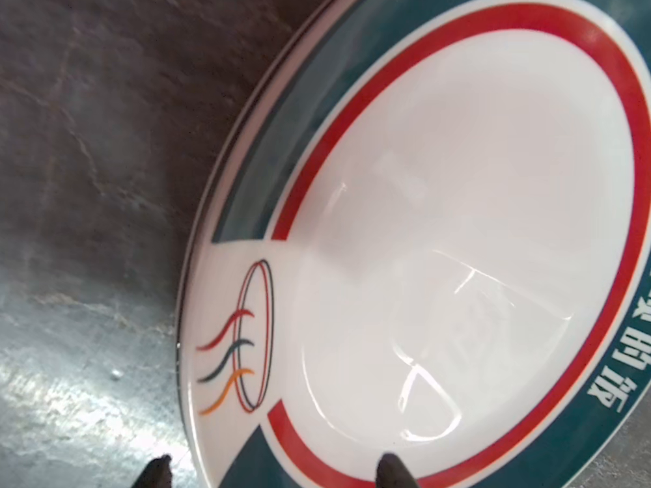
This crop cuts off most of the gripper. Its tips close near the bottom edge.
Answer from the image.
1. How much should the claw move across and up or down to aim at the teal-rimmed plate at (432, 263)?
50 mm right and 16 mm up should do it.
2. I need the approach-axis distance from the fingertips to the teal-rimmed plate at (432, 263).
About 58 mm.
